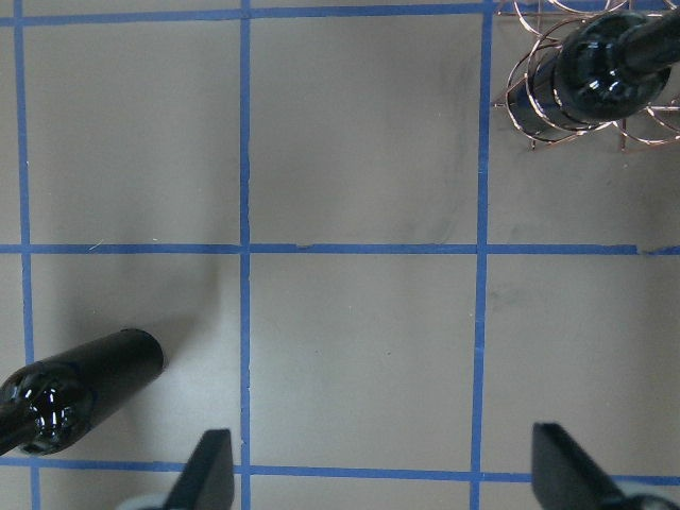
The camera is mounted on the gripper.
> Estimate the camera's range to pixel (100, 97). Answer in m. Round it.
Pixel (100, 97) sits about 0.51m away.
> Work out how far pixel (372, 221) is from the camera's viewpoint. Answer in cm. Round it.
Depth: 50cm.
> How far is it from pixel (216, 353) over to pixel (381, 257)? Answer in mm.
I'd say 204mm.
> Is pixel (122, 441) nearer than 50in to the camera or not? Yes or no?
yes
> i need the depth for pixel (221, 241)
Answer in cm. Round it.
Maybe 52cm.
